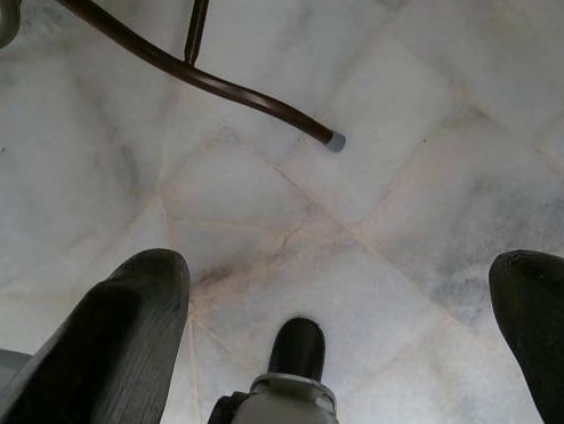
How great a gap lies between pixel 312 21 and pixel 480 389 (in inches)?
22.87

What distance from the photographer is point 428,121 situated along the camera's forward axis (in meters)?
0.68

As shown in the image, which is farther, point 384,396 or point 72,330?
point 384,396

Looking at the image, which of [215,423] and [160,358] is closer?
[160,358]

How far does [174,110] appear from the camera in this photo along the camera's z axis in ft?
2.31

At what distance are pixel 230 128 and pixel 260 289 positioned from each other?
0.798 feet

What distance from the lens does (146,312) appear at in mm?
73

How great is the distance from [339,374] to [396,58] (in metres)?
0.47

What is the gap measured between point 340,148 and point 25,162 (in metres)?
0.49

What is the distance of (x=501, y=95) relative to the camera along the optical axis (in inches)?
26.65

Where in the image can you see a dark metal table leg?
[169,60]

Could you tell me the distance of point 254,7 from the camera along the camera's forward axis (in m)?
0.72

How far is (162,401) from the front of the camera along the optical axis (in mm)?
86

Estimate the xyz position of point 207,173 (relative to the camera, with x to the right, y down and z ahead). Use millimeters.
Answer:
(-112, -57, 685)

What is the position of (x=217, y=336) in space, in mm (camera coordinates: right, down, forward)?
(-92, 177, 646)

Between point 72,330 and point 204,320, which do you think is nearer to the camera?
point 72,330

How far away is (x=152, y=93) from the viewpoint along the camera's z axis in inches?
27.97

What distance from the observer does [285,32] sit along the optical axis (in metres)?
0.71
